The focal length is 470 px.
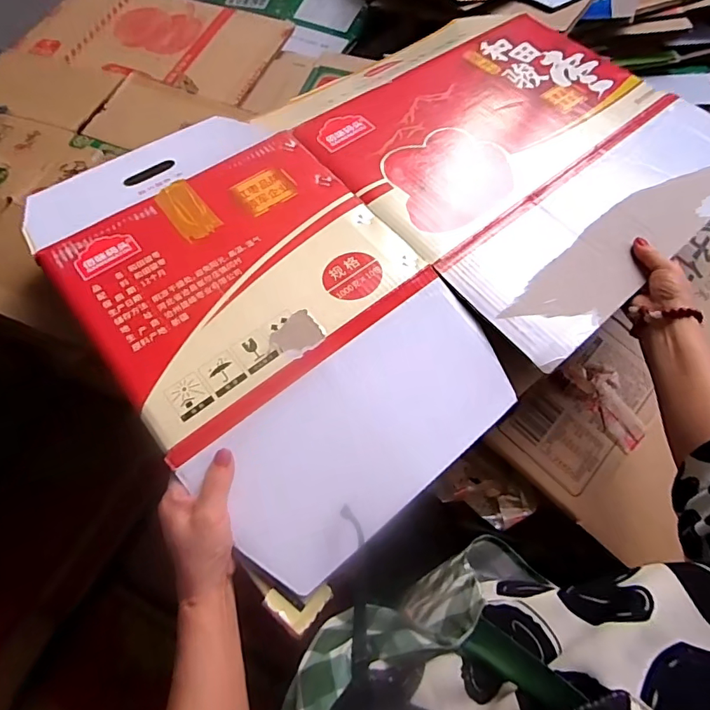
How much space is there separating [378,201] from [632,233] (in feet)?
0.98

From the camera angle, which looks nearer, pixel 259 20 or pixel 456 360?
pixel 456 360

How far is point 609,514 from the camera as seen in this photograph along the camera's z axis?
0.52 meters

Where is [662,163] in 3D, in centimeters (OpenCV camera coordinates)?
(39.2, -24.5, 57.0)

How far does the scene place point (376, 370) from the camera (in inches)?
18.14

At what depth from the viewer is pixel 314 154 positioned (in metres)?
0.57

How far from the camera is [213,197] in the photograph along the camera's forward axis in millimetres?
527

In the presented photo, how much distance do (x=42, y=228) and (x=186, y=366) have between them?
260 mm

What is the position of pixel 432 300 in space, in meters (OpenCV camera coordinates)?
(0.081, -0.057, 0.484)

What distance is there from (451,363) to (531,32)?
580mm

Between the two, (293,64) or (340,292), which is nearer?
(340,292)

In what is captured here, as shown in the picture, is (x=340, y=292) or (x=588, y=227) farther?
(x=588, y=227)

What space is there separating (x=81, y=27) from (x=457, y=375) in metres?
1.00

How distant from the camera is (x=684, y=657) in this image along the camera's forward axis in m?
0.20

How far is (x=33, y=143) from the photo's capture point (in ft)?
2.43

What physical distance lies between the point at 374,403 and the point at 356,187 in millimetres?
264

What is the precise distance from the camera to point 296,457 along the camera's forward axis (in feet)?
1.43

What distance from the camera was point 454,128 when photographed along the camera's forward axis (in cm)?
59.2

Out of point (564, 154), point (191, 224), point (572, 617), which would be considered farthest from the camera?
point (564, 154)

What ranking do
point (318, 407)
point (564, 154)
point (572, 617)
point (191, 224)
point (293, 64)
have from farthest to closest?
point (293, 64) → point (564, 154) → point (191, 224) → point (318, 407) → point (572, 617)

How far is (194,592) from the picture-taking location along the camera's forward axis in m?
0.38

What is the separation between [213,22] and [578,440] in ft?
3.19

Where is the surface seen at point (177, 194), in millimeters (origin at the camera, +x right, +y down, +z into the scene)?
(-199, -182, 530)
